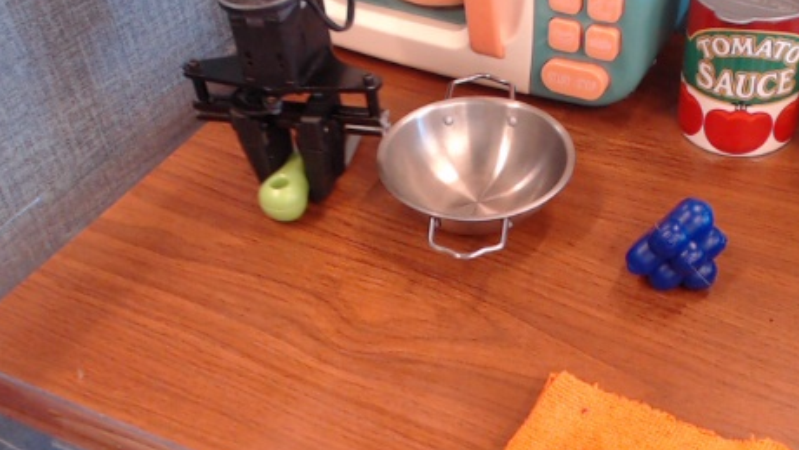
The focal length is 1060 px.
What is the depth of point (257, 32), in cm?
48.2
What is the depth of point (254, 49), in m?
0.490
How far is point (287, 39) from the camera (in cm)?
48.2
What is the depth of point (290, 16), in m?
0.481
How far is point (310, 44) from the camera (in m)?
0.505
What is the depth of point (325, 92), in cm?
50.1
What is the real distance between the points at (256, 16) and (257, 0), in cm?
0.8
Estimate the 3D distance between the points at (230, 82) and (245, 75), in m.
0.012
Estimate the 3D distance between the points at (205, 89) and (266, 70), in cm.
4.8
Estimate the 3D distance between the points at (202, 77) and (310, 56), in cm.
5.5
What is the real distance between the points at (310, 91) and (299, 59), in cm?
1.5
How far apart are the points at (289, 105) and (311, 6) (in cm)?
5.0
